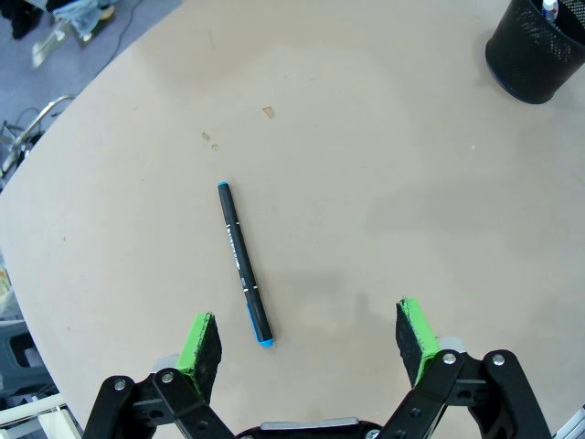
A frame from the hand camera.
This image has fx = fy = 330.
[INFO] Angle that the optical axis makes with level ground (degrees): 78
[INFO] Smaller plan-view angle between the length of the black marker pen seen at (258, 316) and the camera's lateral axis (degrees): 73
